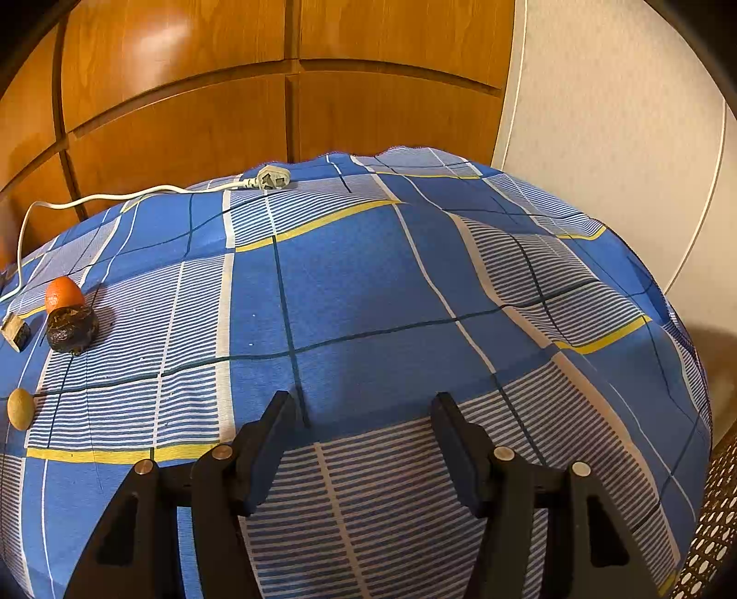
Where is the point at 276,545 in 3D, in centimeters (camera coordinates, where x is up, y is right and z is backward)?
(-8.1, -3.1, -7.5)

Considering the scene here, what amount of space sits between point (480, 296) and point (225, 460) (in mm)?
171

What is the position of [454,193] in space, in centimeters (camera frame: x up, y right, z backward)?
(15.4, 11.1, -30.4)

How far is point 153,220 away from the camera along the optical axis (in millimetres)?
229

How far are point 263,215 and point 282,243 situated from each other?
0.116 feet

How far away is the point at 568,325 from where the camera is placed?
0.162 metres

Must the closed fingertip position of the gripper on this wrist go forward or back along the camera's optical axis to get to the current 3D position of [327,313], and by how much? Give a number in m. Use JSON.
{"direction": "forward", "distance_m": 0.030}

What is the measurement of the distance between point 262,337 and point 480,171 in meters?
0.401

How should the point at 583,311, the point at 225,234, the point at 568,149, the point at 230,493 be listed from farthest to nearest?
the point at 568,149 → the point at 225,234 → the point at 583,311 → the point at 230,493

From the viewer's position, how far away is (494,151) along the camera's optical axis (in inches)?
18.06

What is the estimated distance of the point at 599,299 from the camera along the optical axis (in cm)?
16.1

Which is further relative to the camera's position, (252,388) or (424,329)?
(424,329)

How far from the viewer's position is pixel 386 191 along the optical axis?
29.1 cm

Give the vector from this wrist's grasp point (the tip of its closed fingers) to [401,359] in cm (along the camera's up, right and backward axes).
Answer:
(1.7, 1.8, -1.1)

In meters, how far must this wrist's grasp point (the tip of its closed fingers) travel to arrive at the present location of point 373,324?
0.044

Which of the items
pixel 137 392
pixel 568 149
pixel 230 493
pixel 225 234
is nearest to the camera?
pixel 230 493

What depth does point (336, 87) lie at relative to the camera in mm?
304

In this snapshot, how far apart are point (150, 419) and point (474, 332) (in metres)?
0.181

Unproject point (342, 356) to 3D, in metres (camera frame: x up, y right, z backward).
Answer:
(-0.018, -0.010, -0.140)

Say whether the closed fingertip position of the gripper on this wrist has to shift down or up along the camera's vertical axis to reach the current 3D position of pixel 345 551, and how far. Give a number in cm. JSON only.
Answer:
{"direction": "down", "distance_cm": 4.6}

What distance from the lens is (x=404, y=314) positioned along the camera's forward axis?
0.533 ft

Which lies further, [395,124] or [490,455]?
[395,124]

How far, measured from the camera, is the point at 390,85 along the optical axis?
1.049ft

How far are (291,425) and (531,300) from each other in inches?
6.86

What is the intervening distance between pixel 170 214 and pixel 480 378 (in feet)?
1.009

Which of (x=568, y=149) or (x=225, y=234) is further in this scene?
(x=568, y=149)

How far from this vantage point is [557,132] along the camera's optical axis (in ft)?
1.024
